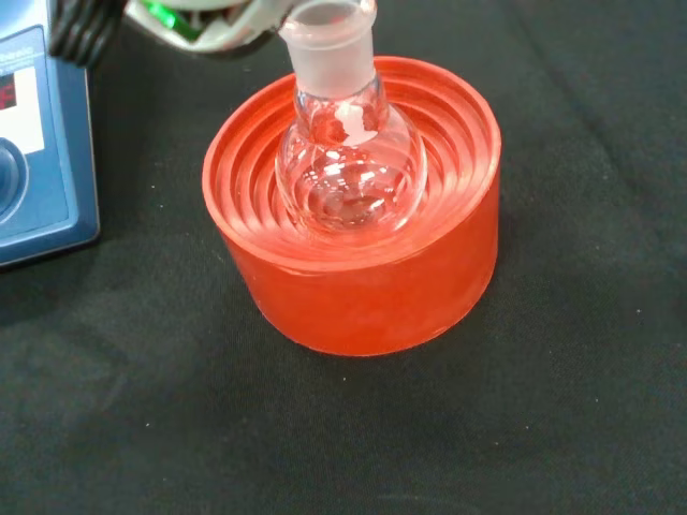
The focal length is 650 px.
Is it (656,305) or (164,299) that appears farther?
(164,299)

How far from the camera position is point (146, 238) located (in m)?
0.263

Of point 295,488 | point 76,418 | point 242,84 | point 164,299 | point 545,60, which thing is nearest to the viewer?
point 295,488

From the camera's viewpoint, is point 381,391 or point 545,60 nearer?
point 381,391

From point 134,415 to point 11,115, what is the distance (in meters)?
0.132

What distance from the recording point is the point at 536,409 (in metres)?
0.195

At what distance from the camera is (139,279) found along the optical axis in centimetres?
25.0

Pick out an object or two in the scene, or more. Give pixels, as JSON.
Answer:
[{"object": "small clear round-bottom flask", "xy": [349, 160]}, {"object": "red ribbed ring stand", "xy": [364, 290]}]

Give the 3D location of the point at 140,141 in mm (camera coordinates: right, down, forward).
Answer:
(-94, -54, 301)

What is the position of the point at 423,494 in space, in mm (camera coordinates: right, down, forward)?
(22, 66, 185)

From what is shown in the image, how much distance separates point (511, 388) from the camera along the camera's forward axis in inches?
7.87

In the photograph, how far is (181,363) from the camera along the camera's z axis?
22.4 centimetres

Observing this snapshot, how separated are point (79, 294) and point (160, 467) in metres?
0.082

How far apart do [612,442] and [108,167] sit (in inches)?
9.00

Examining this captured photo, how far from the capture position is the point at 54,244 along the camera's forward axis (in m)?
0.249

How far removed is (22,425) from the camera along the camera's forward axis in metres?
0.220

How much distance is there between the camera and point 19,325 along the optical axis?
0.806 feet

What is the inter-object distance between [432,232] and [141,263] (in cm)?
12.8
